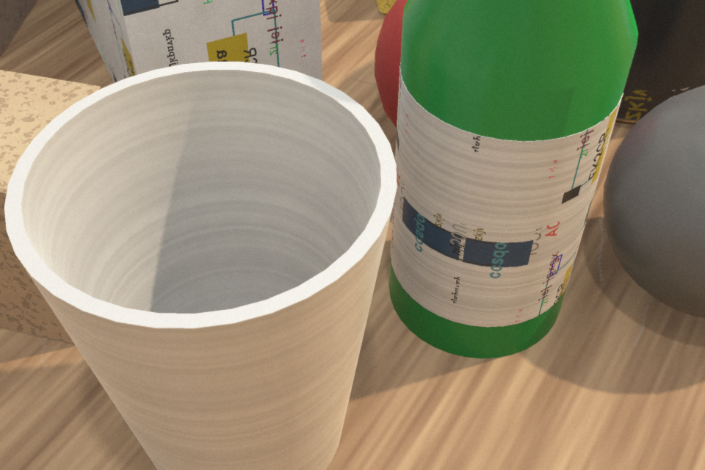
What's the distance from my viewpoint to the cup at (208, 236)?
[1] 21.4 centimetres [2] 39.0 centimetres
1
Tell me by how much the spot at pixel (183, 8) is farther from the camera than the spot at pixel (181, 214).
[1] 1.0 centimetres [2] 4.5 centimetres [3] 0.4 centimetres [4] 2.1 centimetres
2
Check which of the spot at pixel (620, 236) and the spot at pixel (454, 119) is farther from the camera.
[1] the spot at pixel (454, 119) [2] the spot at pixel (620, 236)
2
